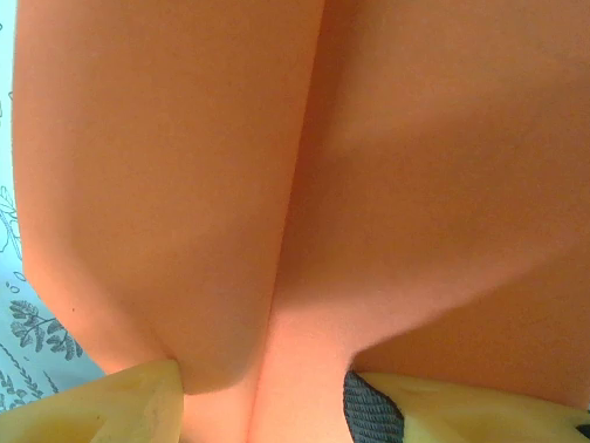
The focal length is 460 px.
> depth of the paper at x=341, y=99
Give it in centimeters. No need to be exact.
6
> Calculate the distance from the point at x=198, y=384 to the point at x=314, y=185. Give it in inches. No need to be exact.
2
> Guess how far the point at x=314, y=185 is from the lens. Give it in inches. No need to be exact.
3
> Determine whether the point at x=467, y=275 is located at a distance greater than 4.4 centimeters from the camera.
yes
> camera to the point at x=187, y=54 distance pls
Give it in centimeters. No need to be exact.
6
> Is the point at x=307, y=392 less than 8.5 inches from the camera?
yes
